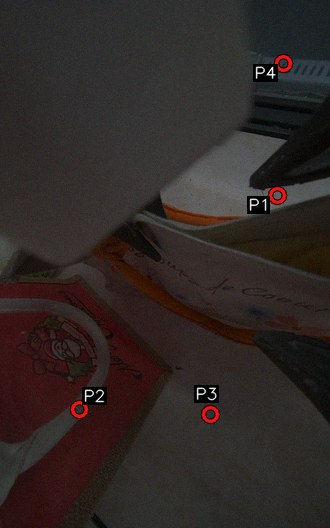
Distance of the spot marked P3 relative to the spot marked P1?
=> 0.358 meters
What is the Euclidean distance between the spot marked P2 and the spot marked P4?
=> 0.549 meters
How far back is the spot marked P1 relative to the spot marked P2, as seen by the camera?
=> 0.148 meters
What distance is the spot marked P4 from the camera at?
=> 0.313 meters
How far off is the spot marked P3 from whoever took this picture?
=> 0.286 meters
